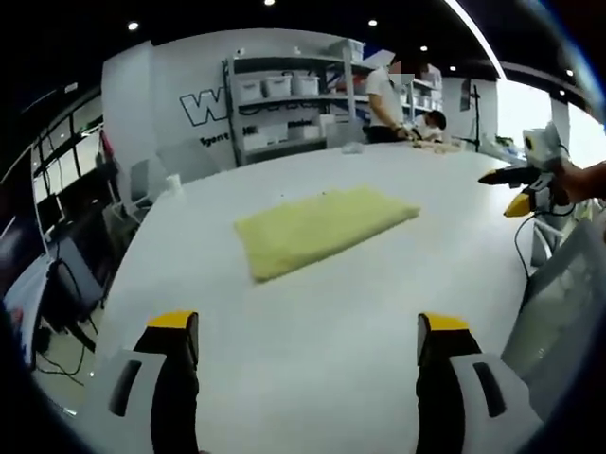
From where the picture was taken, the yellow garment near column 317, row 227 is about 38.1 cm away.
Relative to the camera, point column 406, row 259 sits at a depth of 28.2 cm.
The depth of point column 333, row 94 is 223.6 cm.
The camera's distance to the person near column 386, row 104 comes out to 137.7 cm.
